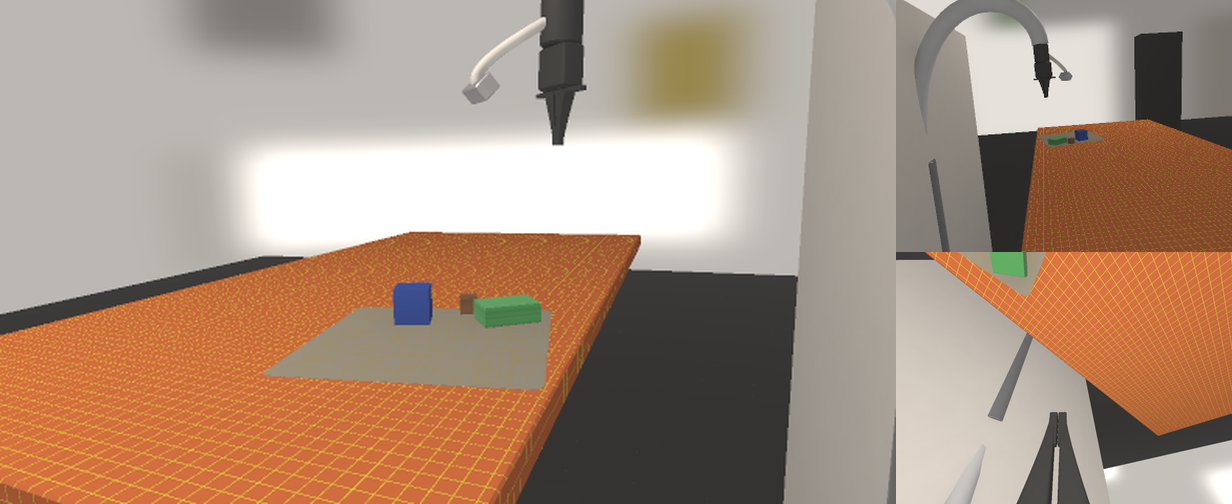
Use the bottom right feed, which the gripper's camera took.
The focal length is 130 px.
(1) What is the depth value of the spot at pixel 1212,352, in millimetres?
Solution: The spot at pixel 1212,352 sits about 318 millimetres away.
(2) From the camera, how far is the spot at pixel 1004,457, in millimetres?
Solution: I'd say 435 millimetres.
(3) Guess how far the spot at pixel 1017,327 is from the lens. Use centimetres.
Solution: I'd estimate 93.5 centimetres.
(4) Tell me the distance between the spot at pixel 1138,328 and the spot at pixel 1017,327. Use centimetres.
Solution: Around 86.8 centimetres.
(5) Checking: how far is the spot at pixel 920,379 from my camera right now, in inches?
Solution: About 15.4 inches from the camera.
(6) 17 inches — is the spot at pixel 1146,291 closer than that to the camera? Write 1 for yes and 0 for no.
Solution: 1
